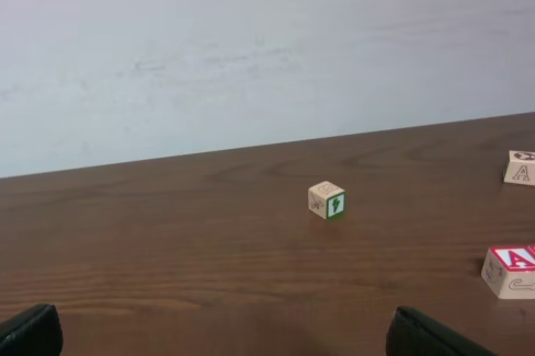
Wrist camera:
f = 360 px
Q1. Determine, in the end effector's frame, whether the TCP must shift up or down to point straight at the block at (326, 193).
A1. down

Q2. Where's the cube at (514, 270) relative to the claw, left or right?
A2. right

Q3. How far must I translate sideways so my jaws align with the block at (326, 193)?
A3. 11.8 cm to the right

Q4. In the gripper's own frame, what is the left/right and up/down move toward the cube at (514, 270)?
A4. 22.5 cm to the right / 9.7 cm down

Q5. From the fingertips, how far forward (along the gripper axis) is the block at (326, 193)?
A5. 29.0 cm

